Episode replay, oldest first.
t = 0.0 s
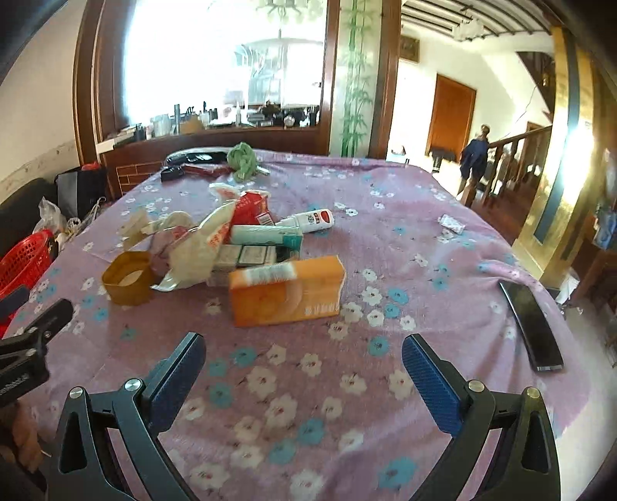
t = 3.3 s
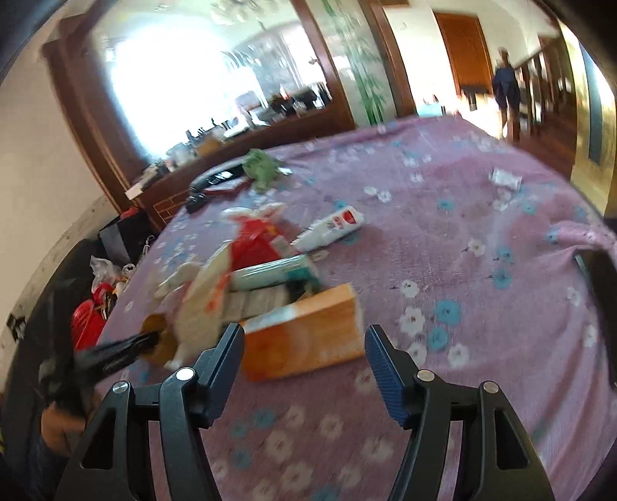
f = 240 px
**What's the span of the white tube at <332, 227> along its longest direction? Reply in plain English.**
The span of the white tube at <332, 227> along its longest direction is 9.3 cm.

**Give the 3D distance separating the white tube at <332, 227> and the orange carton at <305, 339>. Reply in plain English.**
The direct distance between the white tube at <332, 227> and the orange carton at <305, 339> works out to 15.3 cm.

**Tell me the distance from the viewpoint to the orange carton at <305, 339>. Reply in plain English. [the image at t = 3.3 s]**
The camera sees the orange carton at <305, 339> at a depth of 17.0 cm.

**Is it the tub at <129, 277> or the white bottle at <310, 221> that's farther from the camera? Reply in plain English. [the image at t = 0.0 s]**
Between the tub at <129, 277> and the white bottle at <310, 221>, the greater distance from the camera belongs to the white bottle.

